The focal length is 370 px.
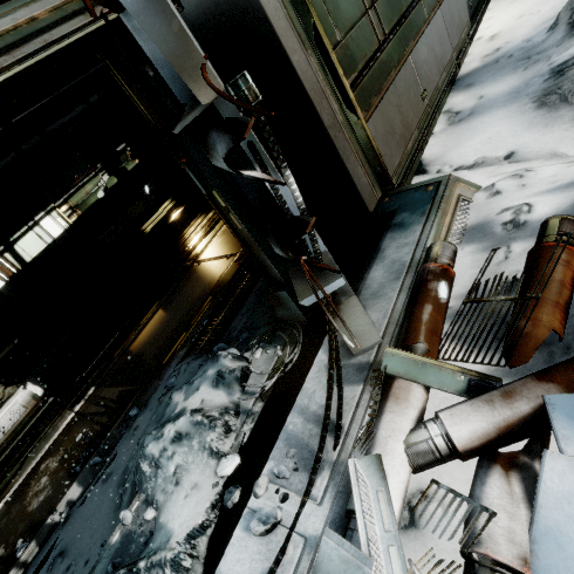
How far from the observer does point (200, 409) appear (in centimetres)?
317

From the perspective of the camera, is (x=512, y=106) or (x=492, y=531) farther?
(x=512, y=106)

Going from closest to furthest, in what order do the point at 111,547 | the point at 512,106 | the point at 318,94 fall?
the point at 111,547, the point at 318,94, the point at 512,106

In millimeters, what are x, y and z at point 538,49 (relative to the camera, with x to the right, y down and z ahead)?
(3445, -3275, 5606)

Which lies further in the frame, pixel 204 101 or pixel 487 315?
pixel 487 315

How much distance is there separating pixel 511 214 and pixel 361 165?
158 centimetres

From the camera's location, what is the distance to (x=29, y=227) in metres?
8.76

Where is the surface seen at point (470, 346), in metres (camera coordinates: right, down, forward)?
(1.23, 0.41, 2.64)

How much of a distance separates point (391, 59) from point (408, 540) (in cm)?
494

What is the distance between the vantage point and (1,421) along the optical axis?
650cm

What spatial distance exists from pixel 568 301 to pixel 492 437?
3.43 feet

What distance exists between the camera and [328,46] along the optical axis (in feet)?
12.2

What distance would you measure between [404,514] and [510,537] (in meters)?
0.59

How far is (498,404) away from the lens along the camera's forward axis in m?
2.20

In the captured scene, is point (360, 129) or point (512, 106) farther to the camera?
point (512, 106)

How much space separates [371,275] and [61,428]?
540 cm

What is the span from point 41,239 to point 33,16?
815 centimetres

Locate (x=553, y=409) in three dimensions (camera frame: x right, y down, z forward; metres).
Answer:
(1.38, 0.64, 2.06)

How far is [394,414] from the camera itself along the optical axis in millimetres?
2434

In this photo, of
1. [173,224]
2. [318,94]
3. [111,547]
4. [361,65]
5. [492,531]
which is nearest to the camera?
[492,531]

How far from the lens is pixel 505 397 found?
2.20 metres

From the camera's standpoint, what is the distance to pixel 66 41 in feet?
6.70

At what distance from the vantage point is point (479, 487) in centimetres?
197
